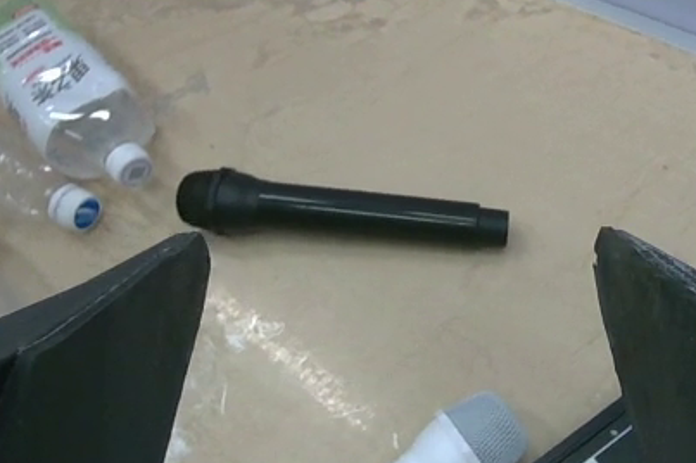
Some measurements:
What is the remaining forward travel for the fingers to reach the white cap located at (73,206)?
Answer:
I'd say 21.1 cm.
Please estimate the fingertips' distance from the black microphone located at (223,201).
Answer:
I'd put it at 34.1 cm.
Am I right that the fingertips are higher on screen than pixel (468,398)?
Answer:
Yes.
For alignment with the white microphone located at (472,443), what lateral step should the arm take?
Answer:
3.7 cm right to line up with the white microphone located at (472,443).
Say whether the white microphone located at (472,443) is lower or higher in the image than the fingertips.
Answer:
The white microphone located at (472,443) is lower in the image.
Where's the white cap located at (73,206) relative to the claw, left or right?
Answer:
For the white cap located at (73,206), it's left.
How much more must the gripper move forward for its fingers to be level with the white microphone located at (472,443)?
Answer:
Still 3.2 cm.
